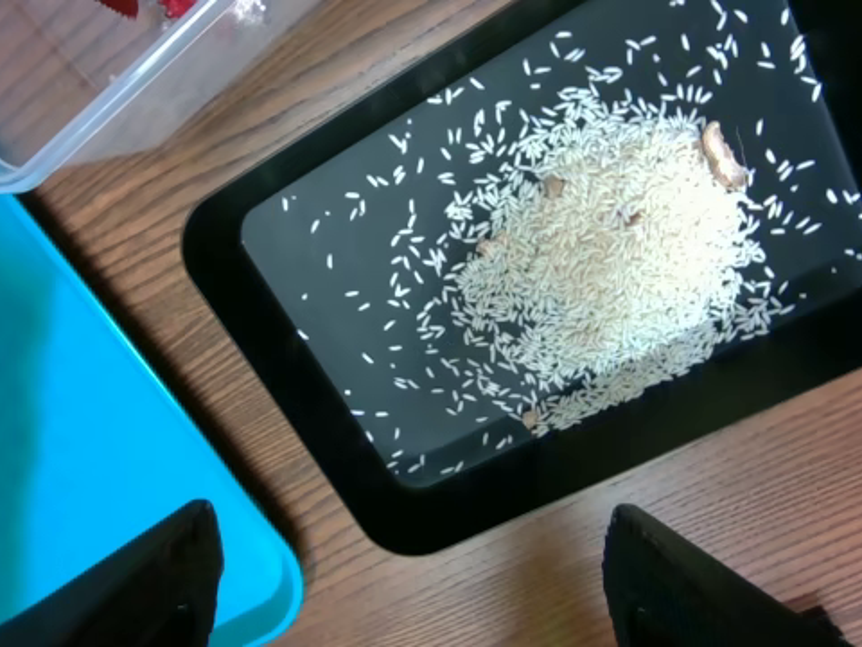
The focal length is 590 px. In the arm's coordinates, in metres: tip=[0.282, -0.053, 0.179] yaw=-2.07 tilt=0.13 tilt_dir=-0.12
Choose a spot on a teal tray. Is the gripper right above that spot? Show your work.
Teal tray: at (42, 452)
Spot straight below the gripper: (431, 275)
Offset right in the image ≈ -0.214 m
Offset up in the image ≈ -0.105 m
Image right, in the arm's axes = (cos(yaw), sin(yaw)) = (cos(-2.07), sin(-2.07)) = (-0.479, -0.878)
Image up, in the arm's axes = (-sin(yaw), cos(yaw)) = (0.878, -0.479)
Move = offset right * image right + offset up * image up = -0.214 * (-0.479, -0.878) + (-0.105) * (0.878, -0.479) = (0.010, 0.238) m
Target = tip + move = (0.282, -0.053) + (0.010, 0.238) = (0.292, 0.185) m
Length of the move = sqrt(0.010^2 + 0.238^2) = 0.238 m
Lined up (within 0.02 m)? 0.238 >= 0.02, so no
